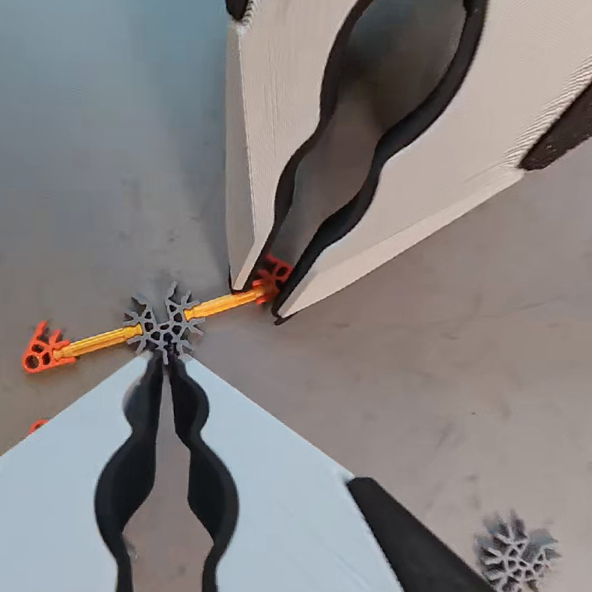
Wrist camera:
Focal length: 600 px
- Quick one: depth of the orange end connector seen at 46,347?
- Around 6.2 inches.
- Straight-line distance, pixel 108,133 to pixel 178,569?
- 4.9 inches or so.
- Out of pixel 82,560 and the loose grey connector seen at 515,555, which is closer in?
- pixel 82,560
